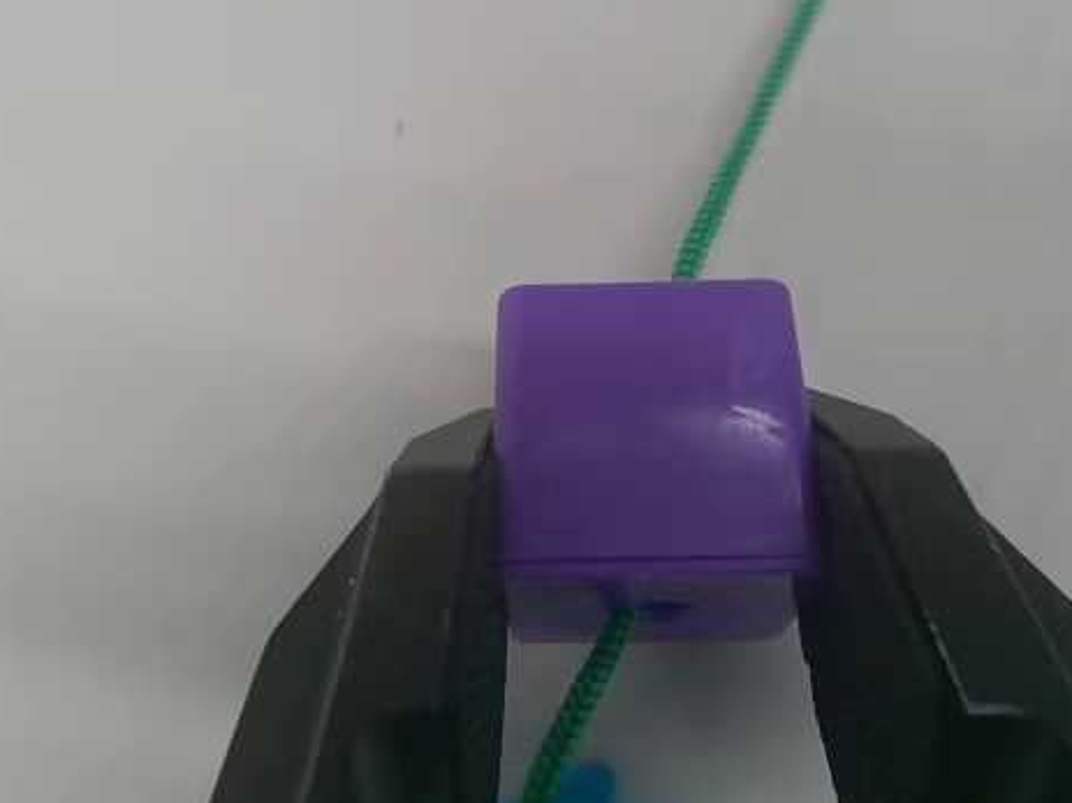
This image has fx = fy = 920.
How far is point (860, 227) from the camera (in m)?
0.12
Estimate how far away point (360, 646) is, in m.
0.06
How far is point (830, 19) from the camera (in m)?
0.13
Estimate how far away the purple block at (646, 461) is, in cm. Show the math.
True span: about 2.7 cm
Opposite edges: (501, 465), (807, 457)
Span in the image = sqrt((807 - 501)^2 + (465 - 457)^2) = 306 px
Depth = focal length * true span / span in the image = 920 * 2.7 / 306 = 8.1 cm
